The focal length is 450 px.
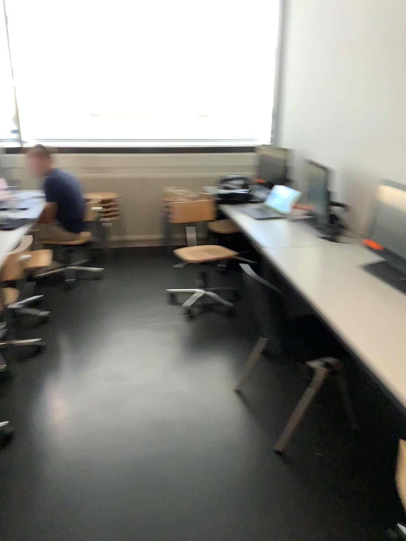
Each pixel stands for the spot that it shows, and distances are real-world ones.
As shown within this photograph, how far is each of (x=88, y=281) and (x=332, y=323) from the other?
8.66 feet

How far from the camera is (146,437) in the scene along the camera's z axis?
2.23 meters

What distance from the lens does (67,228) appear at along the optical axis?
400 cm

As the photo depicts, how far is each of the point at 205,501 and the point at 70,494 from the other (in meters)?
0.57

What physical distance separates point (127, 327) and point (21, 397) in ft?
3.18

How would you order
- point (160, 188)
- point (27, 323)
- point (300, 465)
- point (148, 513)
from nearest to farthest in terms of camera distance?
point (148, 513) < point (300, 465) < point (27, 323) < point (160, 188)

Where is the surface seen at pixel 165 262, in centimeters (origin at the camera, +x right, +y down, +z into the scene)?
(-39, -3, 470)

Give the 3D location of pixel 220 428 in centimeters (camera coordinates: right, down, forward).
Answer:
(9, 84, 230)

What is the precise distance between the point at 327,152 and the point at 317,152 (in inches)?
10.1

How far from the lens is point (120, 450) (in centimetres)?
215

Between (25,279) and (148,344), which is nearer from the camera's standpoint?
(25,279)

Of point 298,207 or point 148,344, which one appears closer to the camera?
point 148,344

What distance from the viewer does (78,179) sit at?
4527 millimetres

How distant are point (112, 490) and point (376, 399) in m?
1.51

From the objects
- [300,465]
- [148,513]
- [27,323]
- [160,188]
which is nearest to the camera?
[148,513]

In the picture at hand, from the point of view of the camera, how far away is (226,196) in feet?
14.4

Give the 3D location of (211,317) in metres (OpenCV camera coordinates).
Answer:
(0.07, 0.41, 3.51)

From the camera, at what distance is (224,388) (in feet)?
8.63

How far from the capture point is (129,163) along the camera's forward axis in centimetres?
482

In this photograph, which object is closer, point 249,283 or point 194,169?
point 249,283

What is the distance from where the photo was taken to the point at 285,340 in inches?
116

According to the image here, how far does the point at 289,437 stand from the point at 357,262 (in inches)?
41.0

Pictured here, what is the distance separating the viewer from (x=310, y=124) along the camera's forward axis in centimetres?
428
